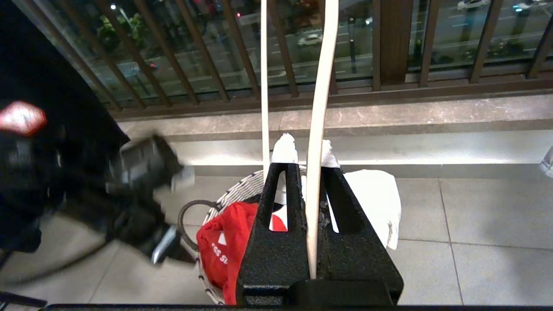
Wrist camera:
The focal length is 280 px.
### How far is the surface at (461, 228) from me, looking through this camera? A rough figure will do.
approximately 80 centimeters

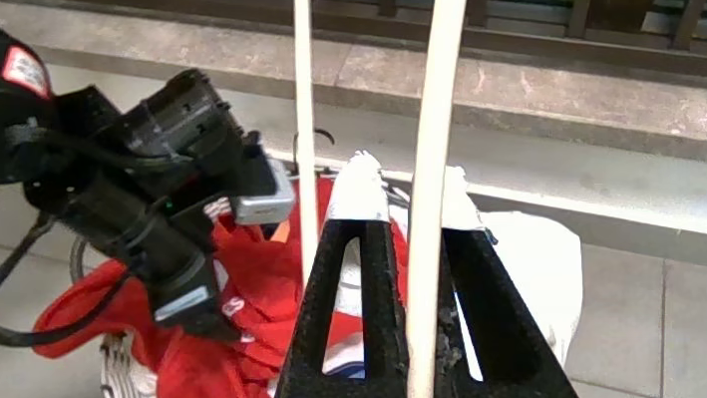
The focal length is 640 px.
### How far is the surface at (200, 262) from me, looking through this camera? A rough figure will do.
approximately 44 centimeters

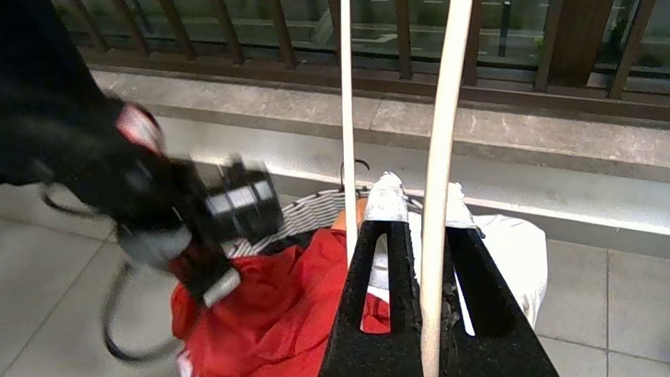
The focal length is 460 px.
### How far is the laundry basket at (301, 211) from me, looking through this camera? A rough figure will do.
approximately 75 centimeters

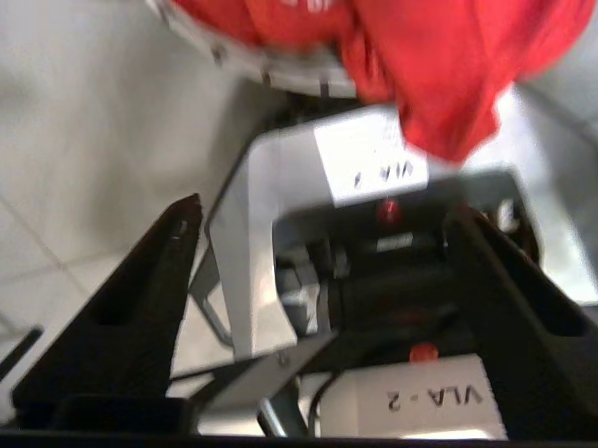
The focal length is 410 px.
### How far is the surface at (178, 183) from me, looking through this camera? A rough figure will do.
approximately 71 centimeters

